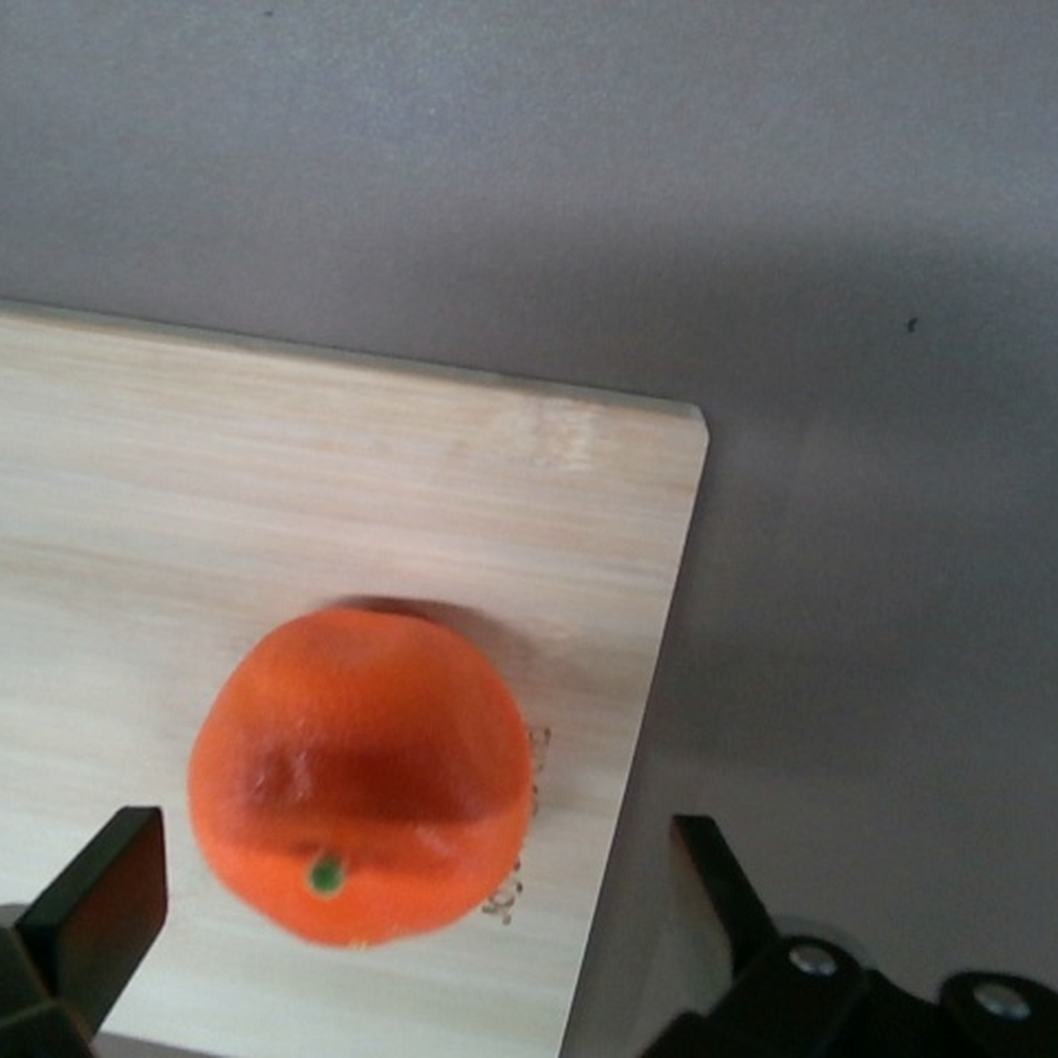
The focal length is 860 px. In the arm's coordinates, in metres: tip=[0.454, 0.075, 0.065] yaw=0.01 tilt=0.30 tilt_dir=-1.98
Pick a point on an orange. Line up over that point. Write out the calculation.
Orange: pixel (364, 776)
Where the gripper would land: (422, 845)
Offset right in the image ~ -0.011 m
Offset up in the image ~ 0.014 m
Image right, in the arm's axes = (cos(yaw), sin(yaw)) = (cos(0.01), sin(0.01)) = (1.000, 0.010)
Image up, in the arm's axes = (-sin(yaw), cos(yaw)) = (-0.010, 1.000)
Move = offset right * image right + offset up * image up = -0.011 * (1.000, 0.010) + 0.014 * (-0.010, 1.000) = (-0.011, 0.014) m
New position = tip + move = (0.454, 0.075) + (-0.011, 0.014) = (0.443, 0.089) m
Distance to move = sqrt((-0.011)**2 + 0.014**2) = 0.018 m
Already lined up (within 0.02 m)? 0.018 < 0.02, so yes
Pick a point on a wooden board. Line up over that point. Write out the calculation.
Wooden board: pixel (36, 519)
Where the gripper would land: (422, 845)
Offset right in the image ~ -0.106 m
Offset up in the image ~ 0.047 m
Image right, in the arm's axes = (cos(yaw), sin(yaw)) = (cos(0.01), sin(0.01)) = (1.000, 0.010)
Image up, in the arm's axes = (-sin(yaw), cos(yaw)) = (-0.010, 1.000)
Move = offset right * image right + offset up * image up = -0.106 * (1.000, 0.010) + 0.047 * (-0.010, 1.000) = (-0.106, 0.046) m
New position = tip + move = (0.454, 0.075) + (-0.106, 0.046) = (0.348, 0.121) m
Distance to move = sqrt((-0.106)**2 + 0.046**2) = 0.116 m
Already lined up (within 0.02 m)? 0.116 >= 0.02, so no
